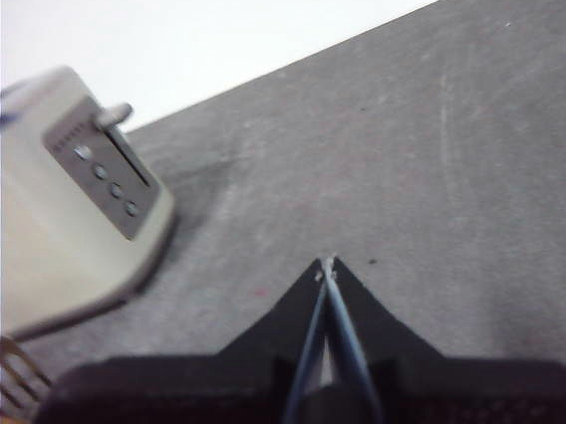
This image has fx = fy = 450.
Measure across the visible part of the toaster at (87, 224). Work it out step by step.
Real span ≈ 19.4 cm
Opposite edges: (86, 85), (88, 311)
Apparent span = √((88 − 86)² + (311 − 85)²) = 226 px
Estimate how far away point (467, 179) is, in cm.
33.6
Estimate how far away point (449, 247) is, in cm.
29.2
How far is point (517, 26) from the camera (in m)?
0.507
